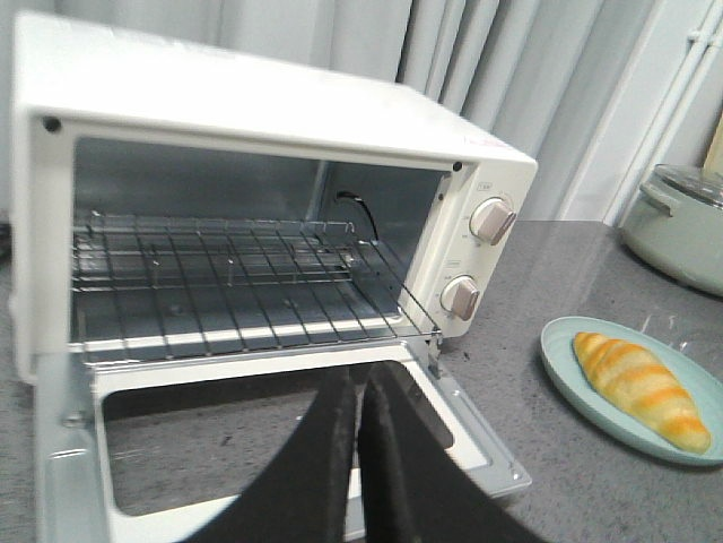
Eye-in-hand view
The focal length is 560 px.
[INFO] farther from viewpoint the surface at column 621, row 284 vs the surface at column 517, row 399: the surface at column 621, row 284
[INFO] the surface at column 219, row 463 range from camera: 360 millimetres
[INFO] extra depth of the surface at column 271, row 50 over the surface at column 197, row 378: 232 millimetres
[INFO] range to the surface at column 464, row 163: 419 millimetres
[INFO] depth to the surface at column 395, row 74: 715 millimetres
